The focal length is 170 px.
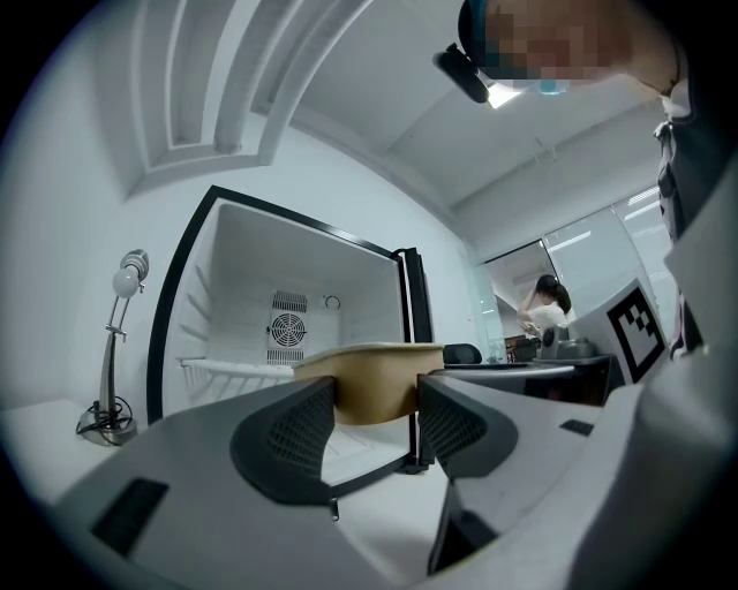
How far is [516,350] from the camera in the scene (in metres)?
2.98

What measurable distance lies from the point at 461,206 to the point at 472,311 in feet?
6.67

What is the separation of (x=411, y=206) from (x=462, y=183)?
1.56m

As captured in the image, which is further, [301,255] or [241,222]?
[301,255]

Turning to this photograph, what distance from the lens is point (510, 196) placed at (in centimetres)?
198.0

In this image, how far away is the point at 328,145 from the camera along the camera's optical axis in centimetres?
103.4

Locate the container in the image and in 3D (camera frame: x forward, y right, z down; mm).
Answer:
(370, 378), at (91, -1, 48)

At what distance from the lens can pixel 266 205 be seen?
247mm

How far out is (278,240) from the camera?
0.30m

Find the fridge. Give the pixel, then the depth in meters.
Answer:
(288,305), 0.426 meters

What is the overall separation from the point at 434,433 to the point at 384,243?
1018mm

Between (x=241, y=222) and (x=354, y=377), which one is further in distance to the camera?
(x=241, y=222)

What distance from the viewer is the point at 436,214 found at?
1.87 meters

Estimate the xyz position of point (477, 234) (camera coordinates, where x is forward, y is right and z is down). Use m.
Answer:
(2.361, 1.623, -0.909)

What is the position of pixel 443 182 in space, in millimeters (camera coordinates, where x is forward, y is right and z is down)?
(2248, 1066, -1670)

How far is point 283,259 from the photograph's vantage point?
1.186 feet

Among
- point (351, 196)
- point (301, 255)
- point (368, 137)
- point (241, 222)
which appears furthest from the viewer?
point (368, 137)

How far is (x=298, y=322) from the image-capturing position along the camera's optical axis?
428mm

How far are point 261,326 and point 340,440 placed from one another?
32.4 cm
